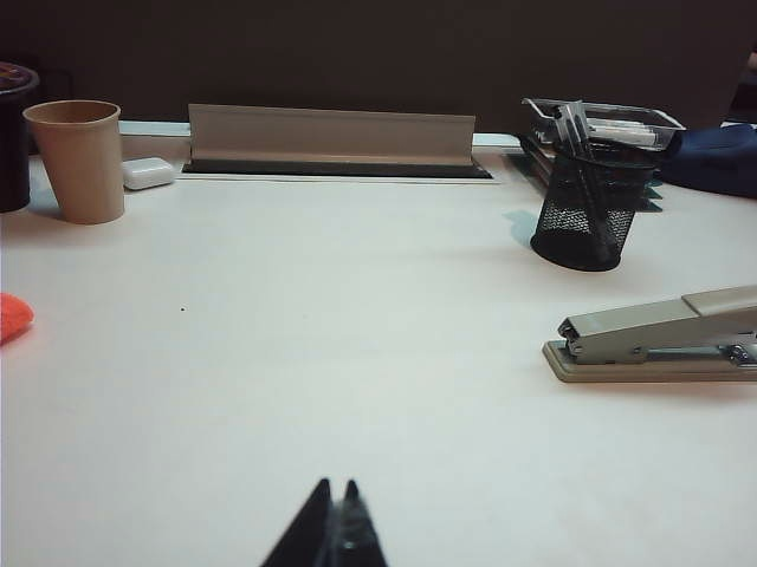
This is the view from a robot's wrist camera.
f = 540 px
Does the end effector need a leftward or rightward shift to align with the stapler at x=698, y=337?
right

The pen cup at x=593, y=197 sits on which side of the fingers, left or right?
right

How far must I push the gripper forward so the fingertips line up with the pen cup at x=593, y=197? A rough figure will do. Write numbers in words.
thirty-eight centimetres

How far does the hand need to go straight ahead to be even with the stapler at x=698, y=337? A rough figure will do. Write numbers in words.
twenty-three centimetres

